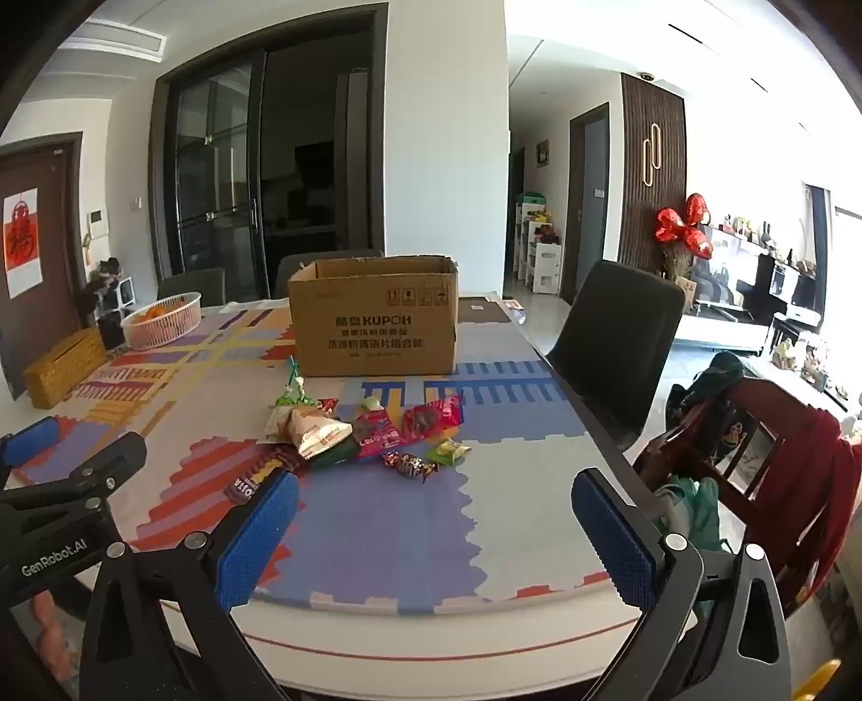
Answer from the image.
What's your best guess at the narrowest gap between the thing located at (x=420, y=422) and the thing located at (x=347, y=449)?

0.06 m

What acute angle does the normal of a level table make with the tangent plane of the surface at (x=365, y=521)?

90 deg

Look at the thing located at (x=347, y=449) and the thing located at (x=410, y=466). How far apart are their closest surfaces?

0.03 m

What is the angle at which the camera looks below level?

25 deg

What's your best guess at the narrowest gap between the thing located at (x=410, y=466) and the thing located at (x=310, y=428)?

0.04 m

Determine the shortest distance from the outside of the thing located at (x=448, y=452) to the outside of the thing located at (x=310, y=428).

0.08 m

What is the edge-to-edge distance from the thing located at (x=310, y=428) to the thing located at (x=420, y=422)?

0.06 m

